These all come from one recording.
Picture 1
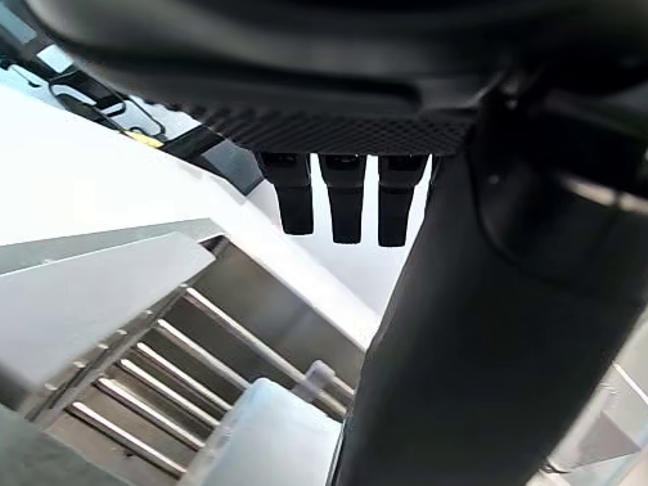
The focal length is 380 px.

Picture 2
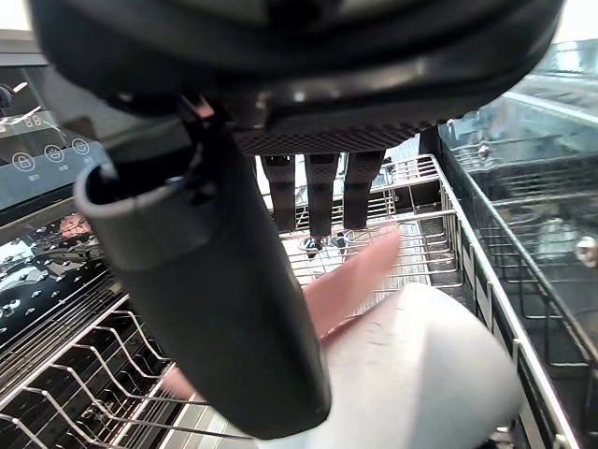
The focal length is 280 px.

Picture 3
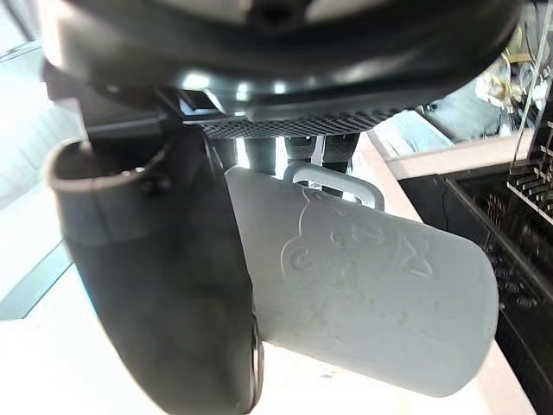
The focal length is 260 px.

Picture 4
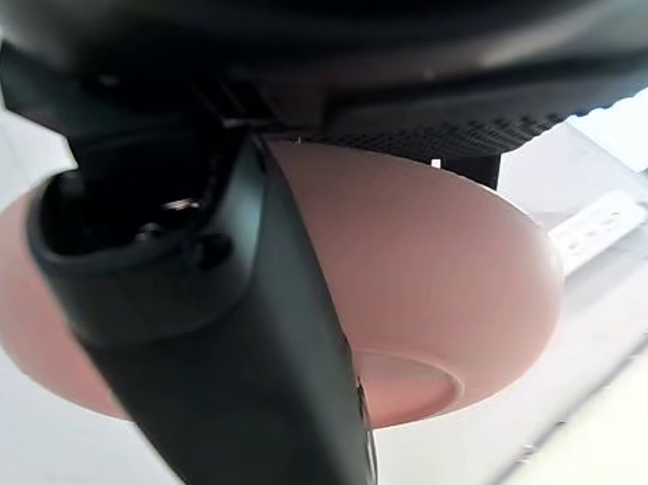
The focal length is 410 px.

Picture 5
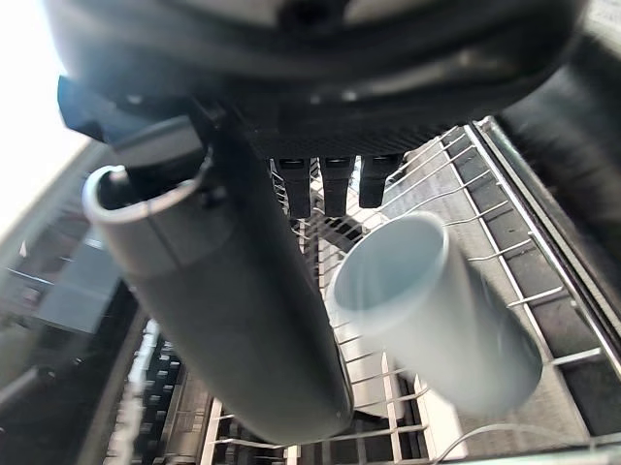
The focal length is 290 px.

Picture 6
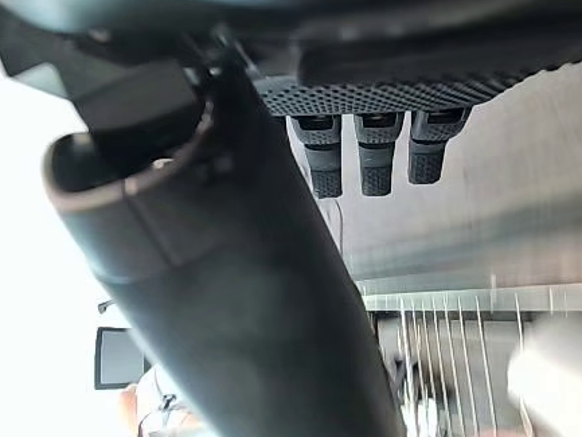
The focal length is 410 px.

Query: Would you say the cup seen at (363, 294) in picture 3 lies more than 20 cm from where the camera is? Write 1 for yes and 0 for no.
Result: 0
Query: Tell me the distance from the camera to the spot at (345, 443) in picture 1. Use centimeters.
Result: roughly 8.4 cm
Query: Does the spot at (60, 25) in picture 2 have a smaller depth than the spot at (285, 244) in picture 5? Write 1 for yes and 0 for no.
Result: 1
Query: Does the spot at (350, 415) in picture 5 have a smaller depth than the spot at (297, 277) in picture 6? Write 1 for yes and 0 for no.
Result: 0
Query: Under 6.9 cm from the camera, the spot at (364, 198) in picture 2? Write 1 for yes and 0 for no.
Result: 0
